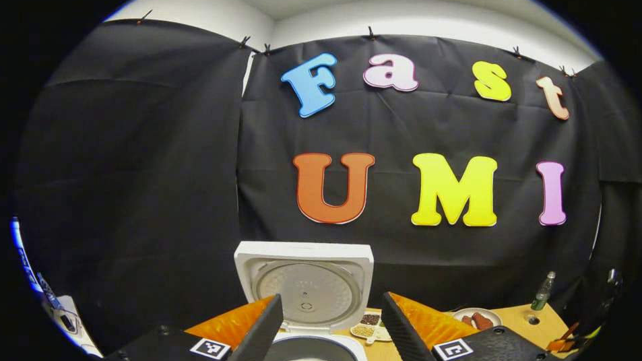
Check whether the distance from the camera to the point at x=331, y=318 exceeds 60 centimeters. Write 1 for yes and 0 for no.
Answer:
0
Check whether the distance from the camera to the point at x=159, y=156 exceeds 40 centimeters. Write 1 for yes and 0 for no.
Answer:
1
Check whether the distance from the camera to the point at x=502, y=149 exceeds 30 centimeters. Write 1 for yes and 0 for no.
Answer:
1
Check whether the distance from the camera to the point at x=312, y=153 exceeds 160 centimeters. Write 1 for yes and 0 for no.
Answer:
0
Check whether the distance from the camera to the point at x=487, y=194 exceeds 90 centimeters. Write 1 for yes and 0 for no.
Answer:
0
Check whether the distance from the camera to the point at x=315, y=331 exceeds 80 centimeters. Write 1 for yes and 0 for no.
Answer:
0
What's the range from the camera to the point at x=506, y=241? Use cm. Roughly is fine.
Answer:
56 centimeters
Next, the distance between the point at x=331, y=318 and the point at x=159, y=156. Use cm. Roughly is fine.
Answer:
78 centimeters
